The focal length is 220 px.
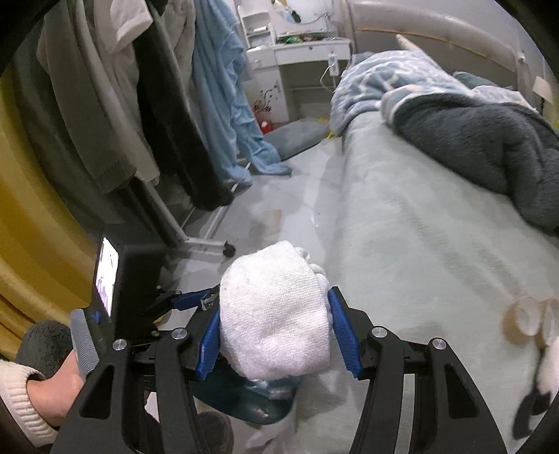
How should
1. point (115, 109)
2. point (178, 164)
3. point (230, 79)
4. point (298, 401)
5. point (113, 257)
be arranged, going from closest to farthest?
point (113, 257) < point (298, 401) < point (115, 109) < point (178, 164) < point (230, 79)

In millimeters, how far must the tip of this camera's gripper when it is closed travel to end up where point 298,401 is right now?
116

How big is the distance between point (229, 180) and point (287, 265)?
0.989m

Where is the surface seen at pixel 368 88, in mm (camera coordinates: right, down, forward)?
(260, -425, 474)

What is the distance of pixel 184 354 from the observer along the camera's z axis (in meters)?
0.065

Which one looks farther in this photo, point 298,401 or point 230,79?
point 230,79

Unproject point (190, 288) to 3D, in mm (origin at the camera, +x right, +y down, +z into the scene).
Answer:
(-324, 196, 728)

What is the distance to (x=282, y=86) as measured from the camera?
1199mm

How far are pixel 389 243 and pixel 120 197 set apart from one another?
0.753 metres

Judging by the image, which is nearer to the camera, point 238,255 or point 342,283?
point 342,283

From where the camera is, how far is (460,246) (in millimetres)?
162

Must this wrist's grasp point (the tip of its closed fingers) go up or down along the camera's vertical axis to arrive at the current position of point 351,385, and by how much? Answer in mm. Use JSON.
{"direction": "down", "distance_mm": 78}

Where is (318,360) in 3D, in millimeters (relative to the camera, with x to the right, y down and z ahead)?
(19, 59, 87)

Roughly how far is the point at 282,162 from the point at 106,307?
1.178 metres

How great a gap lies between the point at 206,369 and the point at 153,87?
503 millimetres

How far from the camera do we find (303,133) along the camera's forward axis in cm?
121.6

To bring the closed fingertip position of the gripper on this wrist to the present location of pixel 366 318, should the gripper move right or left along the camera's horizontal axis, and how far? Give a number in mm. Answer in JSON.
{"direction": "right", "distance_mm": 38}

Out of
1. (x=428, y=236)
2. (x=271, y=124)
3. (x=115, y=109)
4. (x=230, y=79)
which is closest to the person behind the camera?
(x=428, y=236)

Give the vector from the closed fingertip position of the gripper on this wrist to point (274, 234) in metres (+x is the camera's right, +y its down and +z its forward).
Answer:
(-0.017, -0.039, 0.696)

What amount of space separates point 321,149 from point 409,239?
1133mm

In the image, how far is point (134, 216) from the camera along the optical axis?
2.121 feet

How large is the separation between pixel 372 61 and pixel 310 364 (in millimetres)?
1015

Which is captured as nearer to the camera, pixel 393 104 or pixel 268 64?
pixel 393 104

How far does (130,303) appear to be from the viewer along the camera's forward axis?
3.60 inches

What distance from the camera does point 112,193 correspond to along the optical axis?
1.637 feet

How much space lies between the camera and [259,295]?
0.316ft

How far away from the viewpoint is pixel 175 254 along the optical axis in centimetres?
85.1
